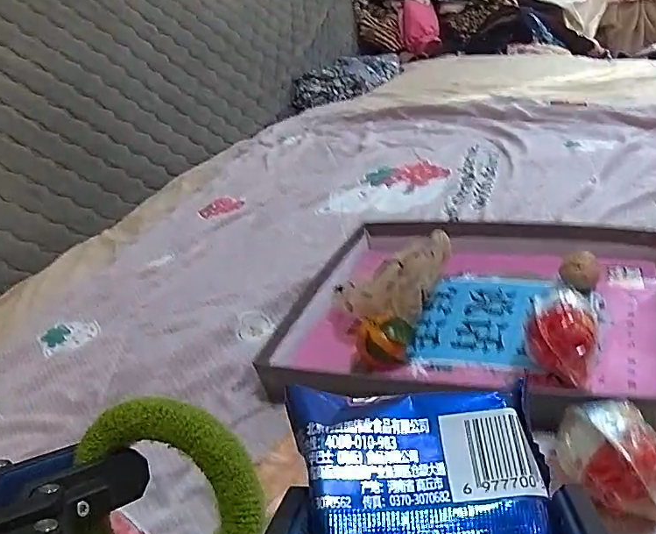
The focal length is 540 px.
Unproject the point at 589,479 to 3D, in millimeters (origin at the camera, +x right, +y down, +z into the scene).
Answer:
(124, 100, 221)

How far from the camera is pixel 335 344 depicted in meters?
0.432

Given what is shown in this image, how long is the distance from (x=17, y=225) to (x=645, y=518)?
0.888 m

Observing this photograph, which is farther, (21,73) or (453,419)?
(21,73)

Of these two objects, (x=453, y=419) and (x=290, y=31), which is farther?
(x=290, y=31)

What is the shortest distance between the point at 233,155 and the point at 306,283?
0.581 metres

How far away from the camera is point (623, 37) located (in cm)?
217.8

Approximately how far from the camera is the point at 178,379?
1.402ft

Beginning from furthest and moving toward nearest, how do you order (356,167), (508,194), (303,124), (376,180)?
(303,124) → (356,167) → (376,180) → (508,194)

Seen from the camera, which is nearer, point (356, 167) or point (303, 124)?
point (356, 167)

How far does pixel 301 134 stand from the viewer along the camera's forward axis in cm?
102.5

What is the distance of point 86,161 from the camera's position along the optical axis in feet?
2.927

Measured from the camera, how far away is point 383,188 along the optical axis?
2.270 ft

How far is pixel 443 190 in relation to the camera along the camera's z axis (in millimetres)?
652

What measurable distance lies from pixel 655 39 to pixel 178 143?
2.335m

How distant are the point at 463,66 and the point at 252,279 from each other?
4.073ft

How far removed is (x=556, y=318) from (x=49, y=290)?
65.1 centimetres

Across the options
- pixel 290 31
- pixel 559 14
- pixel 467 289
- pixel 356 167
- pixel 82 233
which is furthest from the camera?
pixel 559 14

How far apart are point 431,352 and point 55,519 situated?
1.025 feet

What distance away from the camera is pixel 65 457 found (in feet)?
0.565

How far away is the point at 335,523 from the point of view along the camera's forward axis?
99mm

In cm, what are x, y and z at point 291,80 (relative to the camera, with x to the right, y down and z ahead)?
(-11.9, -52.3, 144.9)

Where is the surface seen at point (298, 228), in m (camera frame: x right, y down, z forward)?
(-0.036, -0.046, 0.641)
